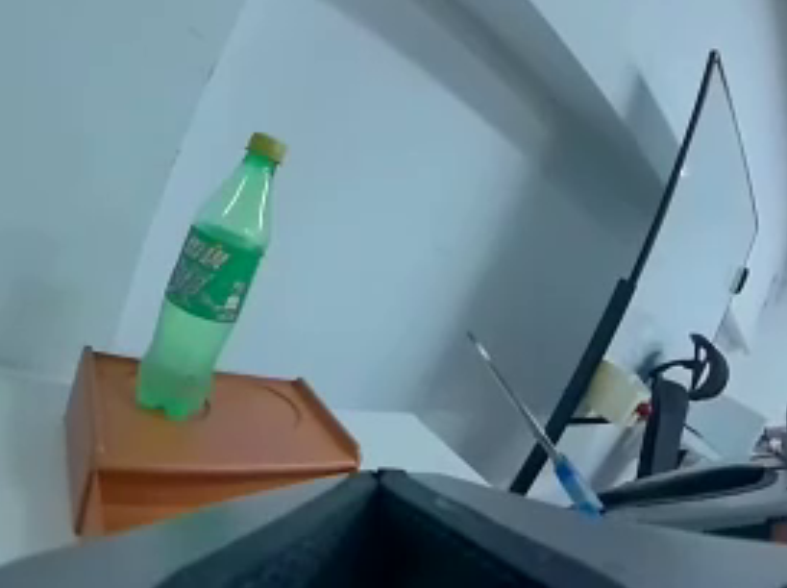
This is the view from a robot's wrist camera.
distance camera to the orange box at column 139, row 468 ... 0.263m
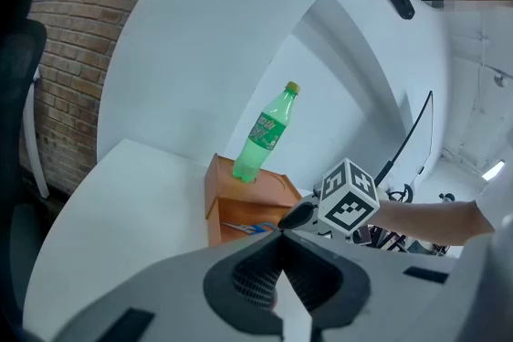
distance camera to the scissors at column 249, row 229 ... 0.276m
